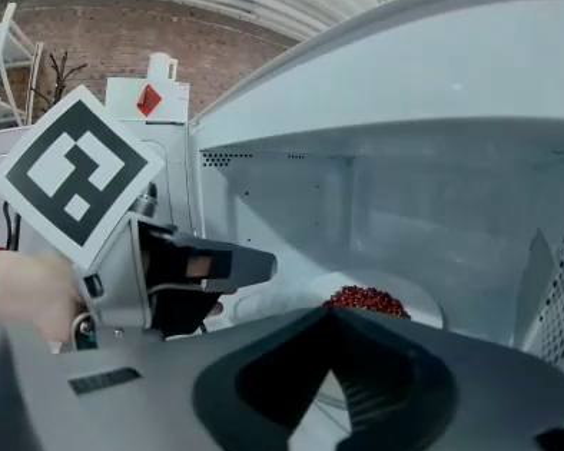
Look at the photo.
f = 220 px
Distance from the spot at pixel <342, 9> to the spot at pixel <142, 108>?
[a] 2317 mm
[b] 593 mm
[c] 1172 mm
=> [a]
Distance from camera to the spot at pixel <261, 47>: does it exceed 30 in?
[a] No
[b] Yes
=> [b]
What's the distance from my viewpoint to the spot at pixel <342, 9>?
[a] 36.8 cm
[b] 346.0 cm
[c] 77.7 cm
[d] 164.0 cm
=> [d]
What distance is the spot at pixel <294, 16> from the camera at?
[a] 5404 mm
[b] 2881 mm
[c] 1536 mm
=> [c]
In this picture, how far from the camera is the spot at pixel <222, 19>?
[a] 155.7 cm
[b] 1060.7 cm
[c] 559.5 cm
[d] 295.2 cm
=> [a]
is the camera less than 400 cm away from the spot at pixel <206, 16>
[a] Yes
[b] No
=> [a]
